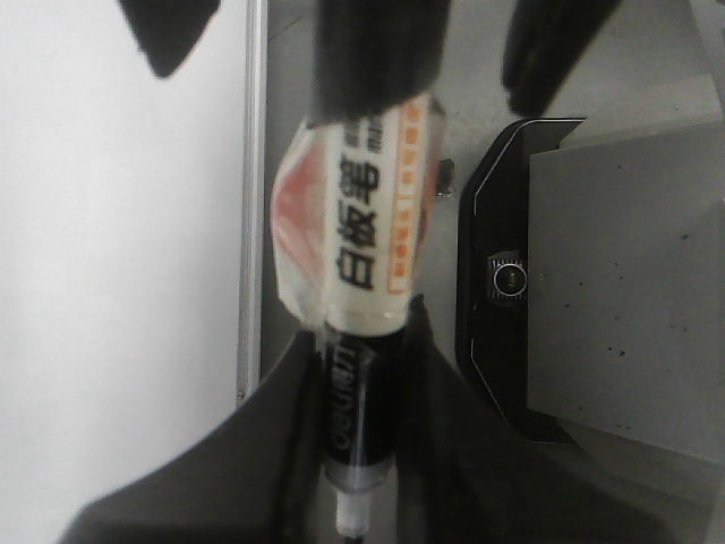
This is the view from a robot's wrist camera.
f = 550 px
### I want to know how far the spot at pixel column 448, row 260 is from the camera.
From the viewpoint of this photo, the spot at pixel column 448, row 260 is 1050 millimetres away.

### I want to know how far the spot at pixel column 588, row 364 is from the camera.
From the viewpoint of this photo, the spot at pixel column 588, row 364 is 662 millimetres away.

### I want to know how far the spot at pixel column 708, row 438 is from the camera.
From the viewpoint of this photo, the spot at pixel column 708, row 438 is 479 millimetres away.

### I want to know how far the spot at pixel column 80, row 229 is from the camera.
From the viewpoint of this photo, the spot at pixel column 80, row 229 is 283 millimetres away.

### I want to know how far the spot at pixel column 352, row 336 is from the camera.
From the viewpoint of this photo, the spot at pixel column 352, row 336 is 99 millimetres away.

